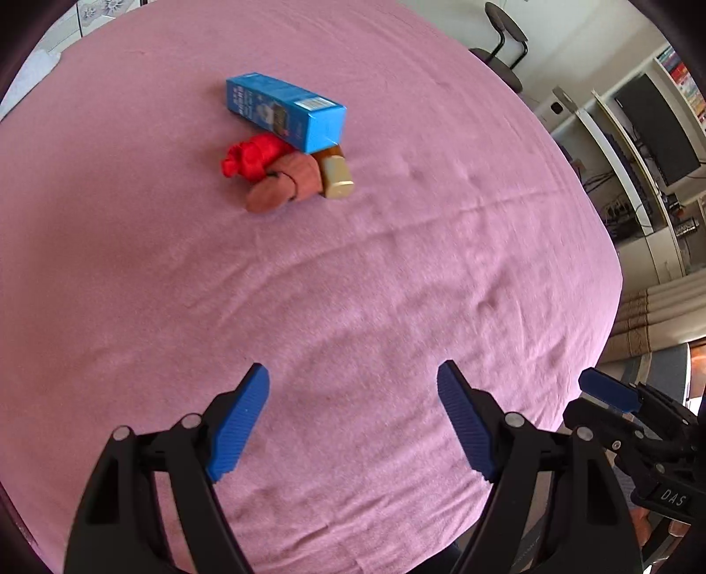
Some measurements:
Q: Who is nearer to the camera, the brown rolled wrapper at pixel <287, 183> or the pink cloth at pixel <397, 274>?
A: brown rolled wrapper
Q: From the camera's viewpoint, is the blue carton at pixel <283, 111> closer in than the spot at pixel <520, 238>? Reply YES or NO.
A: YES
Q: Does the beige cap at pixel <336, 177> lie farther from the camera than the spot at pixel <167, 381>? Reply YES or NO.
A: YES
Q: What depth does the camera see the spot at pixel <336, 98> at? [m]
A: 0.316
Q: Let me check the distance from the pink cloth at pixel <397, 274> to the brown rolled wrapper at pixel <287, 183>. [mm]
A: 141
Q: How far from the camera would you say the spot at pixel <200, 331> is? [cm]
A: 21.6
